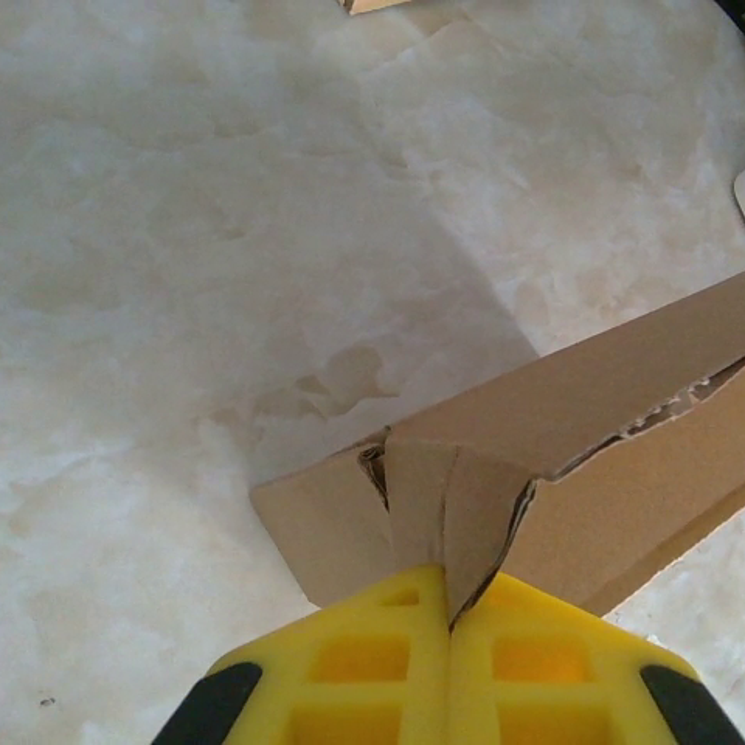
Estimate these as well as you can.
For alignment with the box seen at (559,519), the direction of travel is right.
The fingertips would come level with the box seen at (559,519) after a forward move of 3 centimeters.
